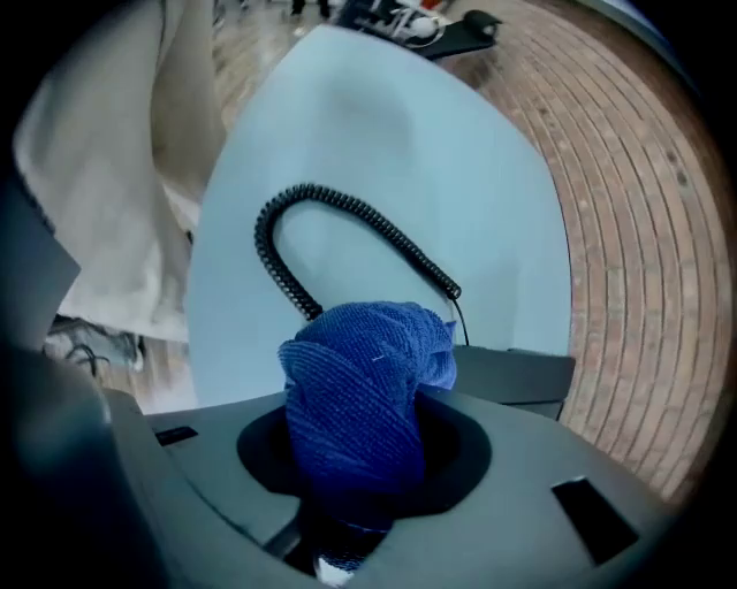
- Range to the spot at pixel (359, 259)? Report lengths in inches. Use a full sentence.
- In this image, the depth of the spot at pixel (359, 259) is roughly 5.6 inches.
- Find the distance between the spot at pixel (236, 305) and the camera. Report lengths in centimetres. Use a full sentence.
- In this image, the depth of the spot at pixel (236, 305) is roughly 11.2 centimetres.
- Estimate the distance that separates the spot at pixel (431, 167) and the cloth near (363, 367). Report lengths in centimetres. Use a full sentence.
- The actual distance between the spot at pixel (431, 167) and the cloth near (363, 367) is close to 21.3 centimetres.
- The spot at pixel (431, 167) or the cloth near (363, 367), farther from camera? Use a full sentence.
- Of the pair the spot at pixel (431, 167) and the cloth near (363, 367), the one farther out is the spot at pixel (431, 167).
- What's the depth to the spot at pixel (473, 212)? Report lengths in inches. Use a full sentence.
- The z-distance from the camera to the spot at pixel (473, 212) is 7.4 inches.
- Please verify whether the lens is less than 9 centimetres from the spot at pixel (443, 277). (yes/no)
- No.
